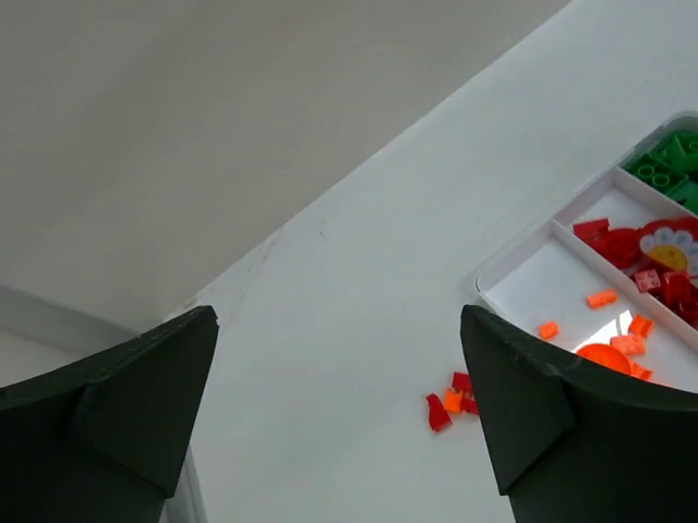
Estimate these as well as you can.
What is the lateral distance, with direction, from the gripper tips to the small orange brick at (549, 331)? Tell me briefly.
0.19 m to the right, more or less.
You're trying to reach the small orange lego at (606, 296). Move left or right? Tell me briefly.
My answer: right.
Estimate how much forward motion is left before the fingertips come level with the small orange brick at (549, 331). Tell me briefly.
0.13 m in the pointing direction.
